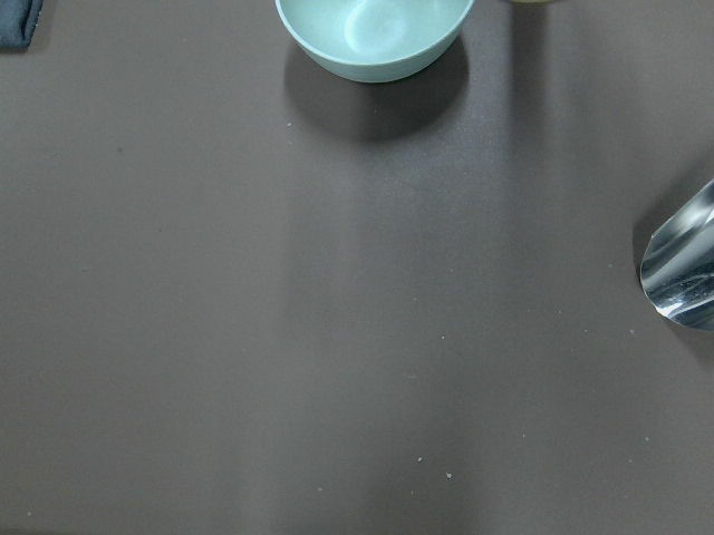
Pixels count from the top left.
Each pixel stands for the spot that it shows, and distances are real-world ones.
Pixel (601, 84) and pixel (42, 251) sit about 42 cm from each other.
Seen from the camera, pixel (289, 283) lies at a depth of 35 cm.
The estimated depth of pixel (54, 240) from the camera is 38 cm.
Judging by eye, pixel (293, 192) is 37 cm from the camera.
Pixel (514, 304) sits 33 cm from the camera.
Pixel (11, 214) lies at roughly 39 cm from the camera.
